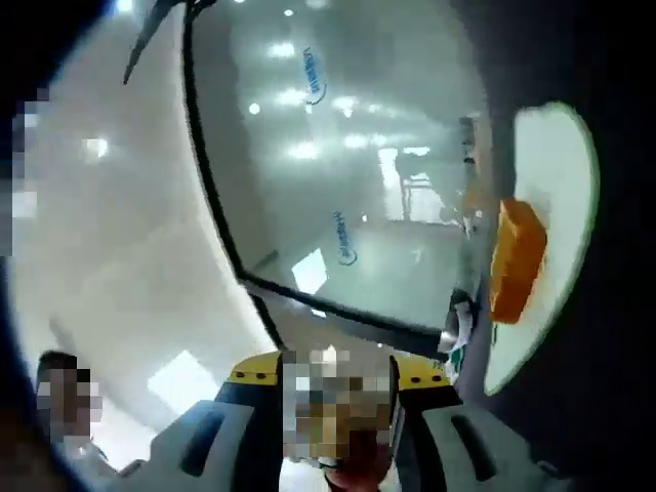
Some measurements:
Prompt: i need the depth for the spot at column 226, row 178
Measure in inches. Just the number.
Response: 44.2

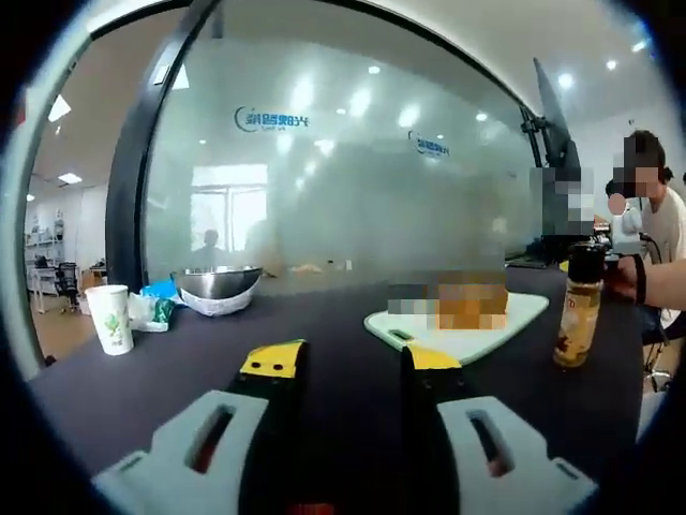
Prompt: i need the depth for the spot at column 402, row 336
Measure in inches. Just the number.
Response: 10.2

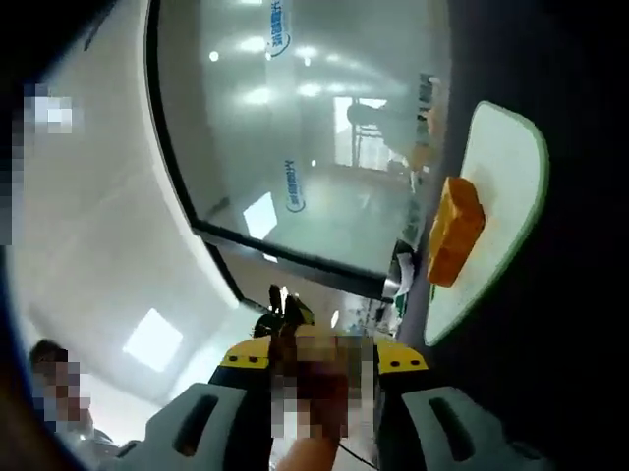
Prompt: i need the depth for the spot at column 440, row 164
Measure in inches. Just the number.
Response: 19.9

